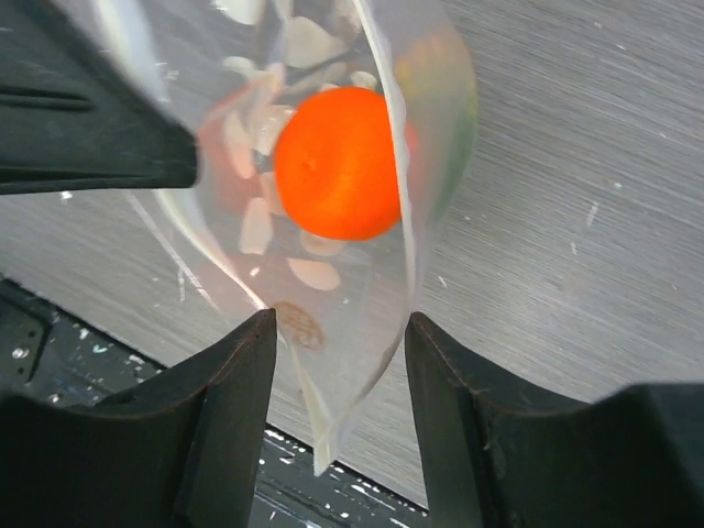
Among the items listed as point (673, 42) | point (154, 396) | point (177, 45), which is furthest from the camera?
point (177, 45)

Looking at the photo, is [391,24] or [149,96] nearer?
[149,96]

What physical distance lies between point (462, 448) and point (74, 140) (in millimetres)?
128

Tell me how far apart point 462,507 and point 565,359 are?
278mm

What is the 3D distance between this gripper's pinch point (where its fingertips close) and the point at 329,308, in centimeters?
19.6

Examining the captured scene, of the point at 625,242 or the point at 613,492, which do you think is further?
the point at 625,242

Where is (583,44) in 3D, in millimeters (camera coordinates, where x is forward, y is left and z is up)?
(290, -161, 152)

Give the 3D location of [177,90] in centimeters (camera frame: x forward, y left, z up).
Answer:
(34.6, 13.6, 14.4)

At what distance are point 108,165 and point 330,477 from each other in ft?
1.06

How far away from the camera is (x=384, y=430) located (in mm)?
353

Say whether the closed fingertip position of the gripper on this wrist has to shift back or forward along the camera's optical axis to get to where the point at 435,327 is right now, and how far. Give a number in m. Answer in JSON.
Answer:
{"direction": "back", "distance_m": 0.024}

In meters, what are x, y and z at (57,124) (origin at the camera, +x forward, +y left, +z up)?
(0.119, 0.080, 0.040)

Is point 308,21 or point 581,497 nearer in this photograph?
point 581,497

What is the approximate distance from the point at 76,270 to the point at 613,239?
1.454 ft

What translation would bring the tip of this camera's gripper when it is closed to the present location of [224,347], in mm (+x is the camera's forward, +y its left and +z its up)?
(-40, 29, -2)

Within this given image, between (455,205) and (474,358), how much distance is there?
0.773ft

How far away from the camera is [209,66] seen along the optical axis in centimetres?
33.8

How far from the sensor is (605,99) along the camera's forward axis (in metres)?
0.29

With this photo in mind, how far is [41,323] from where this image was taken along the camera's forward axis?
1.296 feet

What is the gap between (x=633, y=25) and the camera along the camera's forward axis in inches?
11.16

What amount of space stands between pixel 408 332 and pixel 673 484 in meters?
0.11

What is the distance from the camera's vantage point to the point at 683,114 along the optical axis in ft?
0.93

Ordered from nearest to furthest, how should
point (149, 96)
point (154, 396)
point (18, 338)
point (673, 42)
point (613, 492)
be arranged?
point (613, 492) < point (154, 396) < point (149, 96) < point (673, 42) < point (18, 338)

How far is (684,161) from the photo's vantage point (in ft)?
0.94

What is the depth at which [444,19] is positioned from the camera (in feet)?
1.00

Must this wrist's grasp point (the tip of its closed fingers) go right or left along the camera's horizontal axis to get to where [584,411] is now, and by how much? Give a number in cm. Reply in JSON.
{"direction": "right", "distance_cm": 2.5}

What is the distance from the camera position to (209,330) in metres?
0.37
